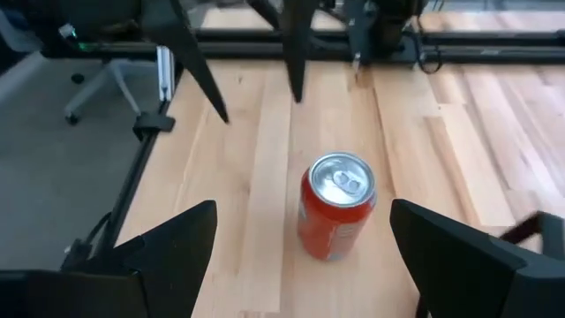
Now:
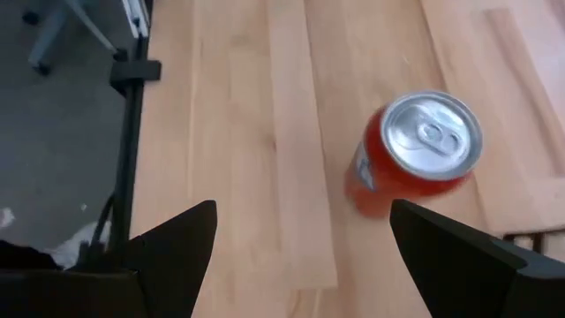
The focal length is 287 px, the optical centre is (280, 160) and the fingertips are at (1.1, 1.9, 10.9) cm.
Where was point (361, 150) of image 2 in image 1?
[301, 194]
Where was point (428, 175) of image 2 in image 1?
[339, 205]
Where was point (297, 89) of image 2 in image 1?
[274, 153]
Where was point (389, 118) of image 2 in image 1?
[315, 169]
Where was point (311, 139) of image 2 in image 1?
[278, 192]
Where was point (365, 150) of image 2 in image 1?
[302, 191]
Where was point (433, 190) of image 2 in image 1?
[346, 219]
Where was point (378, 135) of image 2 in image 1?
[307, 179]
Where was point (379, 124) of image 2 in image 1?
[308, 172]
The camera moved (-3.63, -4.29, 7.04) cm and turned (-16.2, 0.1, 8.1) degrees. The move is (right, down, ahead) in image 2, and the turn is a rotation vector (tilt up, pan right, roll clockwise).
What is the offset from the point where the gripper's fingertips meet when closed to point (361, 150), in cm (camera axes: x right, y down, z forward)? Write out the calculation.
In image 1: (301, 194)
Lens distortion: small
With the camera's turn undone = (301, 194) rotated by (16.2, -0.1, -8.1) degrees = (299, 109)
Parallax in x = 299 − 361 = -62 px
Pixels from centre = 299 − 280 = 19 px
Depth = (focal length × move right − pixels from centre × move ahead) ÷ parallax = (287 × (-3.63) − 19 × 7.04) ÷ (-62) = (-1041.81 − 133.76) ÷ (-62) = -1175.57 ÷ (-62) = 19.0 cm
Right of the camera = (x − centre x) × depth ÷ focal length = (361 − 280) × 19.0 ÷ 287 = 5.4 cm
Down from the camera = (y − centre y) × depth ÷ focal length = (150 − 160) × 19.0 ÷ 287 = -0.7 cm
Offset = (right, down, depth) − fingertips = (5.4, -0.7, 19.0) − (1.1, 1.9, 10.9) = (4.3, -2.6, 8.1) cm
Between the fingers? no
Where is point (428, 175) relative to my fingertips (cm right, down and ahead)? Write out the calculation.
In image 1: (339, 205)
Lens distortion: small
With the camera's turn undone = (339, 205) rotated by (16.2, -0.1, -8.1) degrees = (338, 115)
Parallax in x = 338 − 428 = -90 px
Pixels from centre = 338 − 280 = 58 px
Depth = (focal length × move right − pixels from centre × move ahead) ÷ parallax = (287 × (-3.63) − 58 × 7.04) ÷ (-90) = (-1041.81 − 408.32) ÷ (-90) = -1450.13 ÷ (-90) = 16.1 cm
Right of the camera = (x − centre x) × depth ÷ focal length = (428 − 280) × 16.1 ÷ 287 = 8.3 cm
Down from the camera = (y − centre y) × depth ÷ focal length = (175 − 160) × 16.1 ÷ 287 = 0.8 cm
Offset = (right, down, depth) − fingertips = (8.3, 0.8, 16.1) − (1.1, 1.9, 10.9) = (7.2, -1.1, 5.2) cm
Between the fingers? no
